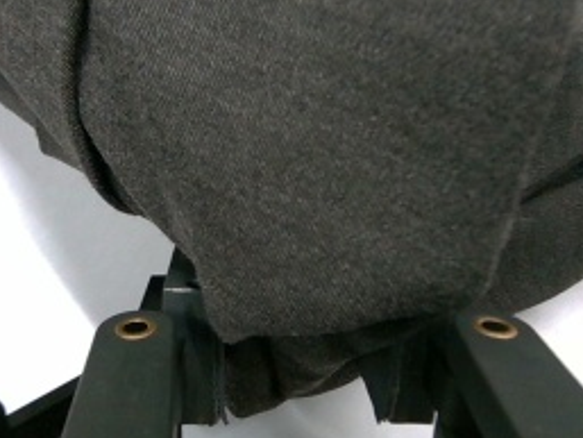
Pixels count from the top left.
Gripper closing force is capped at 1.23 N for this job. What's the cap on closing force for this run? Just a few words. 1.23 N
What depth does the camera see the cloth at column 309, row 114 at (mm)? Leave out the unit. 63
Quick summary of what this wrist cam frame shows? A bunched dark grey fabric fills most of the view, hanging over and between two black gripper fingers, with a pale surface behind.
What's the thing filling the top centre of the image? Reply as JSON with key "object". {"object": "dark grey cloth"}
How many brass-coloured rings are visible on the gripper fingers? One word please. Two
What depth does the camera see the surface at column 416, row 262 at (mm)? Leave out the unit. 65
